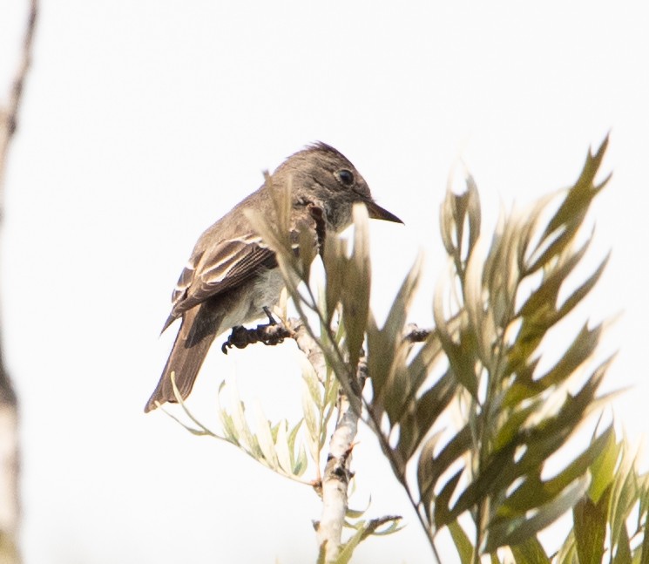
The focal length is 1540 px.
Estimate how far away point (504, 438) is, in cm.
32.9
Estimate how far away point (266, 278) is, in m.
0.715
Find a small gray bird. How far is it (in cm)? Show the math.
Position in the image: (249, 263)
Endpoints: (145, 410), (343, 156)
Size in the image = sqrt((343 - 145)^2 + (410 - 156)^2) = 322 px
Real size ≈ 15.0 cm
Depth = focal length * real size / size in the image = 1540 * 15.0 / 322 = 71.7 cm
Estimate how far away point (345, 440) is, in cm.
36.6
